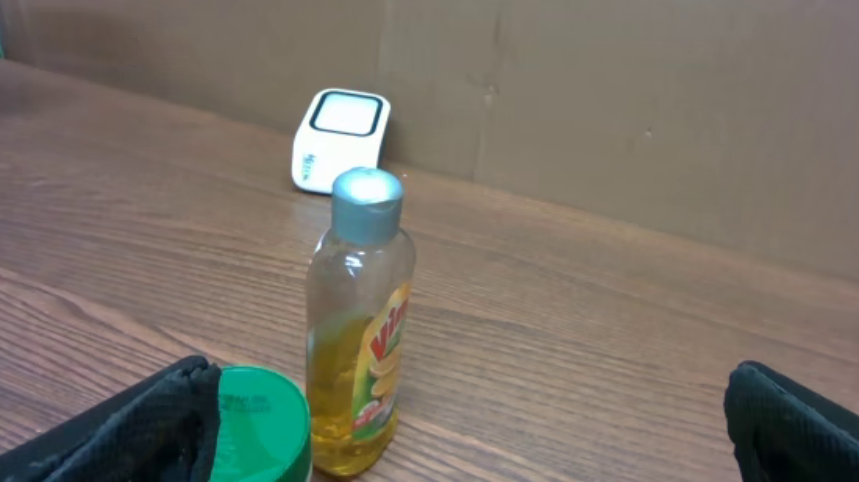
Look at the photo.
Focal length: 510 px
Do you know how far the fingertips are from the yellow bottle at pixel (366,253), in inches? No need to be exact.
around 5in
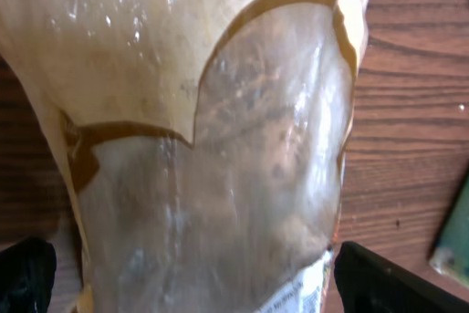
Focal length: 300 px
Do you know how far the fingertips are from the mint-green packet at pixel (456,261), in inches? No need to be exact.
around 6in
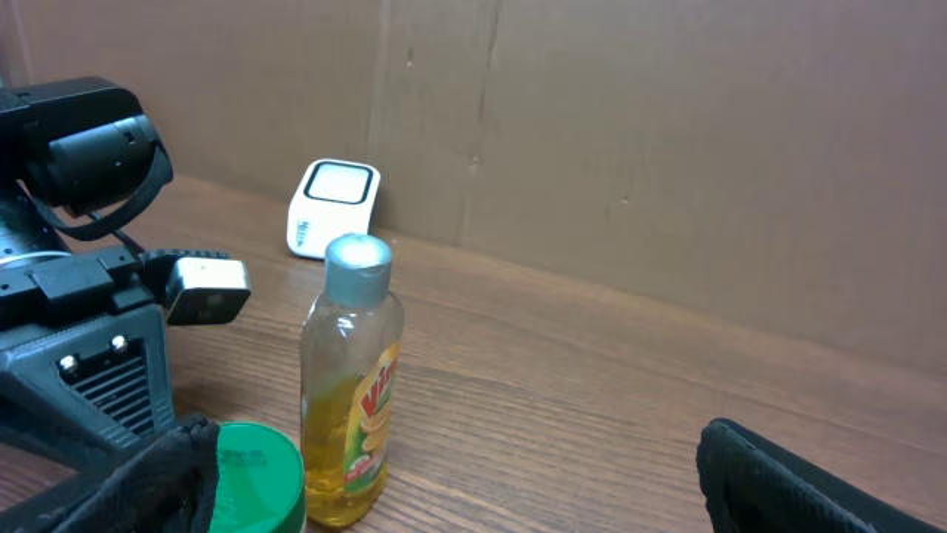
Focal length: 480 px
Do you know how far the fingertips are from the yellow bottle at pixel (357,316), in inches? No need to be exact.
around 5in
